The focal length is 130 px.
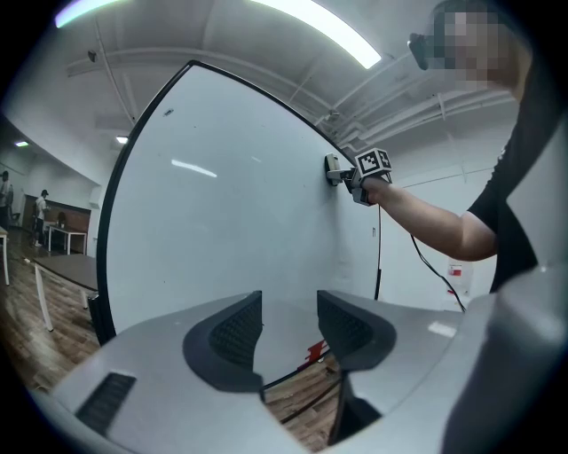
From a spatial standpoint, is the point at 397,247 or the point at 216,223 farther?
the point at 397,247

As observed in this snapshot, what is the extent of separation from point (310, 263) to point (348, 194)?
14.69 inches

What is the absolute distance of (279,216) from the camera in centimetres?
32.1

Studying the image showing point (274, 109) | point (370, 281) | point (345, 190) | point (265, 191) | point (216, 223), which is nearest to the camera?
point (216, 223)

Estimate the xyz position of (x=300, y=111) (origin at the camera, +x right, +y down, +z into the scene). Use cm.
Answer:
(23.2, -186.3, 175.5)

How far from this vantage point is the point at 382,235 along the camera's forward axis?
169.6 centimetres

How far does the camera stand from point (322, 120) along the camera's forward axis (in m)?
1.485

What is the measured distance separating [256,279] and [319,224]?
249 millimetres

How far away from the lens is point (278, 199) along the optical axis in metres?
0.323

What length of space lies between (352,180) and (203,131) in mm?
405

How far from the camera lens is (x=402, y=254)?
4.610 ft

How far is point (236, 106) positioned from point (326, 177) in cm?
35.7

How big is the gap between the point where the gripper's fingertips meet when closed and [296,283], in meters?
0.257

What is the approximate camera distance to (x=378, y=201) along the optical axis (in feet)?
1.114

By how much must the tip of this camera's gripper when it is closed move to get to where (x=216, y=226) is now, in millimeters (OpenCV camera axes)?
(-136, -54, 123)

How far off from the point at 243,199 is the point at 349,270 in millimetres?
508

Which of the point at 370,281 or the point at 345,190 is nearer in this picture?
the point at 345,190

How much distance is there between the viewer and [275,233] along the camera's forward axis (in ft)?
1.026

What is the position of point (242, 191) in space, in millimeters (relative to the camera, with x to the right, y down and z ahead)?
(-90, -75, 268)

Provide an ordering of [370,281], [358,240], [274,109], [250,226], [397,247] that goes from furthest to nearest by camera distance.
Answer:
1. [397,247]
2. [370,281]
3. [358,240]
4. [274,109]
5. [250,226]

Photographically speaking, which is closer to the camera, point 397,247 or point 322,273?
point 322,273

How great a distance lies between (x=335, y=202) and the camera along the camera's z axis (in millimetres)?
486

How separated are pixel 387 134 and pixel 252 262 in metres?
2.241

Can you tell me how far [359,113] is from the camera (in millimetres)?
1564

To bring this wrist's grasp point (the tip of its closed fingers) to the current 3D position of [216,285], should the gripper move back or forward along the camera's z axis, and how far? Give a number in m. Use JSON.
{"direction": "forward", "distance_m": 0.115}

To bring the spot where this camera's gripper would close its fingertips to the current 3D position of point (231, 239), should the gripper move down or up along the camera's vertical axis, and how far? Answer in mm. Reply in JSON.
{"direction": "up", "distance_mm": 28}

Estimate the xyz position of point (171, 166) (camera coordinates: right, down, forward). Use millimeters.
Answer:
(-202, -108, 183)
